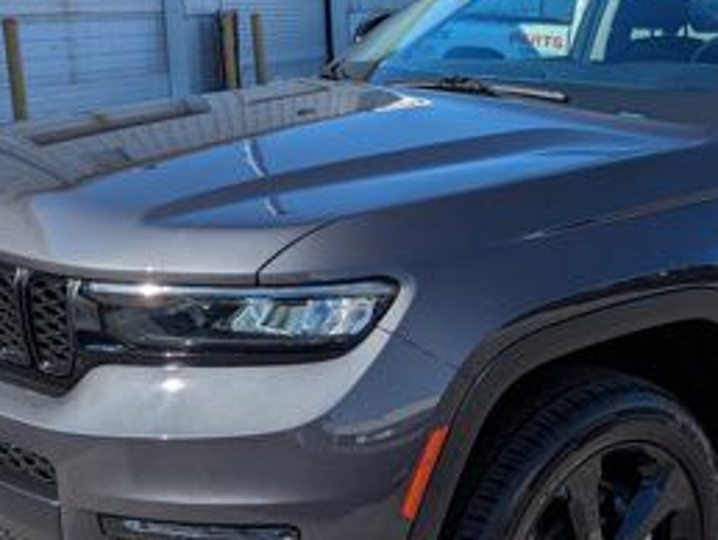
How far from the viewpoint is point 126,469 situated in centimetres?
206

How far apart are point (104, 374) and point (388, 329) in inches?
19.1

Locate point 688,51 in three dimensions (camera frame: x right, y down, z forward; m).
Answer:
(0.81, -0.54, 2.95)

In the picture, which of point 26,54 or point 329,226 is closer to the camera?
point 329,226

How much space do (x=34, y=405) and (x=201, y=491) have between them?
0.38 m

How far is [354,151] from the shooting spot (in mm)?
2516

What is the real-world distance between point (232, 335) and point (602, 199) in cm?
76

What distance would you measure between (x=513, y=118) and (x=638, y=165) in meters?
0.42

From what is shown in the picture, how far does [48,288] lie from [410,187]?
65cm

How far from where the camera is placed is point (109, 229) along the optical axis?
2.19 meters

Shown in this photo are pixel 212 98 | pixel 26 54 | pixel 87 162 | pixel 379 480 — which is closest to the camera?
pixel 379 480

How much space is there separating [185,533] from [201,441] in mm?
164

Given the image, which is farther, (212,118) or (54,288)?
(212,118)

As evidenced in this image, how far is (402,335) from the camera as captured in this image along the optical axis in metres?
2.04

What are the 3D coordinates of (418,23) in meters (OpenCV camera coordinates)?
(0.19, -0.76, 3.84)

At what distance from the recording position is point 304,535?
6.67 ft

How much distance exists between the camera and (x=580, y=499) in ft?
7.75

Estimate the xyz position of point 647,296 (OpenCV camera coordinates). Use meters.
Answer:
(0.55, 0.05, 2.32)

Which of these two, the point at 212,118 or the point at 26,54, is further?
the point at 26,54

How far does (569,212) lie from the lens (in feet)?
7.47

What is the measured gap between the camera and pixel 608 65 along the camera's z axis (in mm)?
3056

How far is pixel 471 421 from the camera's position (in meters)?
2.11

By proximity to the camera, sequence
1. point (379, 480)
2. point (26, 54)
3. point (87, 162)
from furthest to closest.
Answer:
point (26, 54)
point (87, 162)
point (379, 480)
